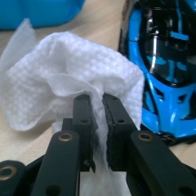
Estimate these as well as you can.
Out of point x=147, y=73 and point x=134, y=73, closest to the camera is point x=134, y=73.
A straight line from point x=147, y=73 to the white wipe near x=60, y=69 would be 5.9 cm long.
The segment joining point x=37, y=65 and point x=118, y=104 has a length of 4.1 cm.
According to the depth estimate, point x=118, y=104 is 8.0 cm from the camera.
